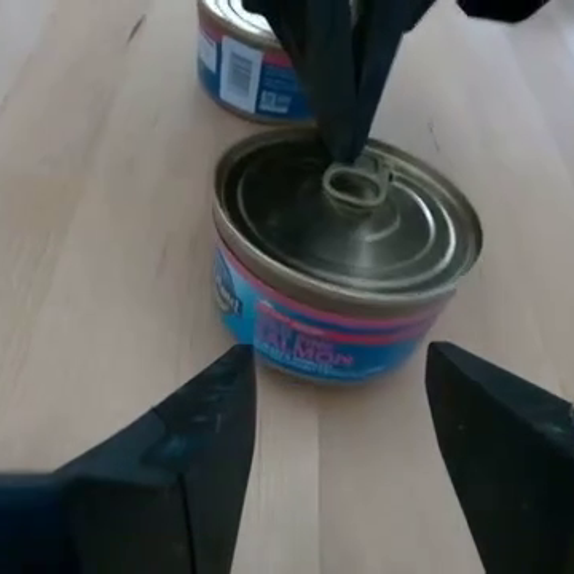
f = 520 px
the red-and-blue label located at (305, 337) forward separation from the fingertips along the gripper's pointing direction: 42 mm.
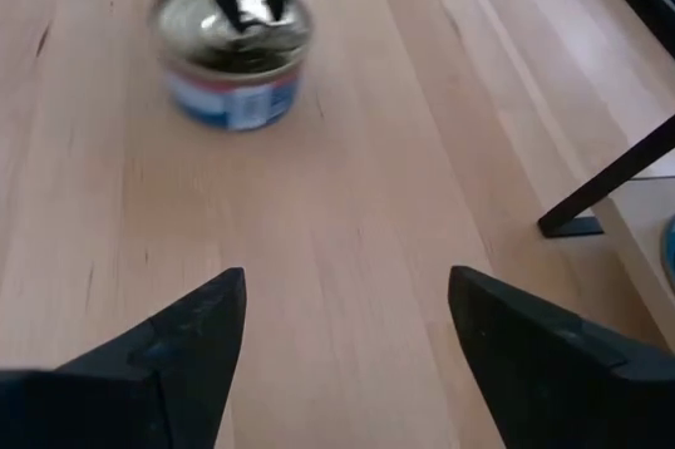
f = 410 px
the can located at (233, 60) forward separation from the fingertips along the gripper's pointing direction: 122 mm.
